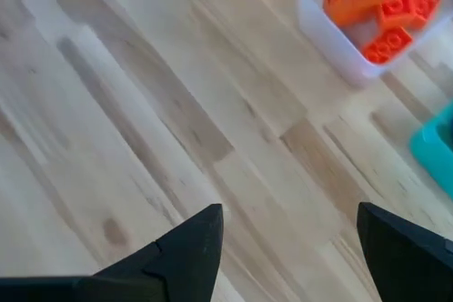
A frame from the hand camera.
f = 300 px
**Sorting the image centre and the red-orange block near 392,42 by x ascending, which comes first, the object or the centre?**
the centre

**Counting everything to the gripper's right as seen by the camera, is the red-orange block near 392,42 one of the things counted?**
yes

